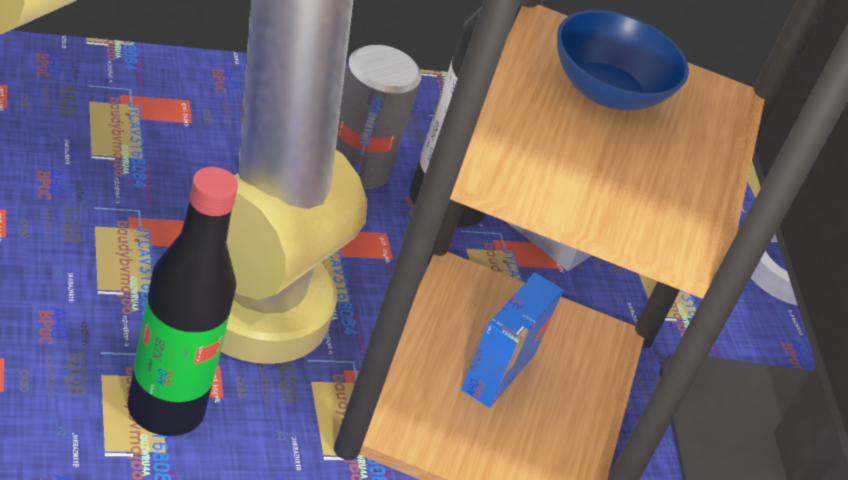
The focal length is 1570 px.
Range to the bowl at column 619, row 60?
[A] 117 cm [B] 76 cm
[A] 117 cm
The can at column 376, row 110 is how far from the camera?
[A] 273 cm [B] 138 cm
[B] 138 cm
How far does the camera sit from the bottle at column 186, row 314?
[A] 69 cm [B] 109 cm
[B] 109 cm
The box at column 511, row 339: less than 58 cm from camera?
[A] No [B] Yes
[A] No
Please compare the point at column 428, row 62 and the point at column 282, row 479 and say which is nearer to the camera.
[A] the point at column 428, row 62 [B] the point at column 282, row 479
[B] the point at column 282, row 479
